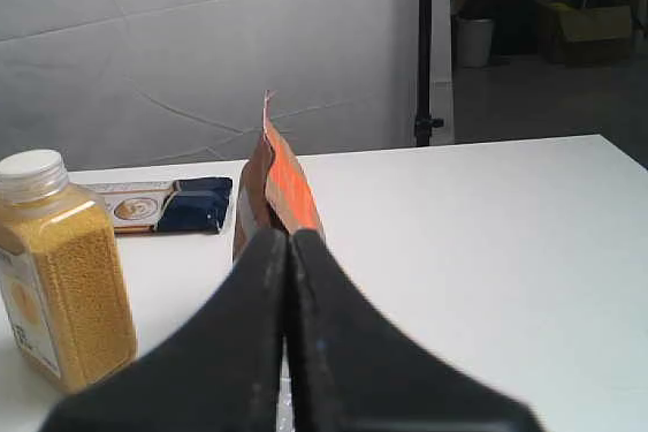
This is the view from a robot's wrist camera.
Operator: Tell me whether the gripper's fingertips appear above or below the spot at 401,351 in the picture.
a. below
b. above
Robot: b.
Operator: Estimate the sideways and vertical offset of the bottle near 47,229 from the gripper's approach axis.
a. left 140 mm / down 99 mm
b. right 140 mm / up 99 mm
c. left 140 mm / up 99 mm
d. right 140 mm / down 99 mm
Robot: a.
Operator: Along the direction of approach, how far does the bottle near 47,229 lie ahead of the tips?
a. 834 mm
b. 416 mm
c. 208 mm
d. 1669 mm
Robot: c.
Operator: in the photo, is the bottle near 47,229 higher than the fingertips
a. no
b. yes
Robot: b.
